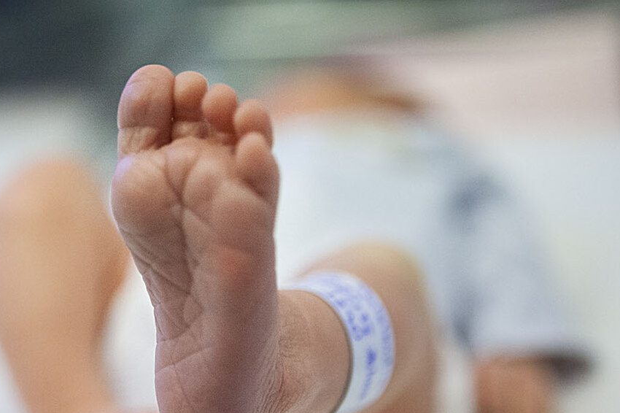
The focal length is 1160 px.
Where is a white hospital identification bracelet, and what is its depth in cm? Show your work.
Pixel: (360, 337)
Endpoints: (340, 272), (373, 403)
Span in the image = sqrt((373 - 340)^2 + (403 - 272)^2) = 135 px
Physical span: about 3.2 cm
Distance from the camera = focal length * physical span / span in the image = 1160 * 3.2 / 135 = 27.5 cm
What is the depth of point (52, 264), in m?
0.34
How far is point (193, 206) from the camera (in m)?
0.24
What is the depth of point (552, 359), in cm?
40.7
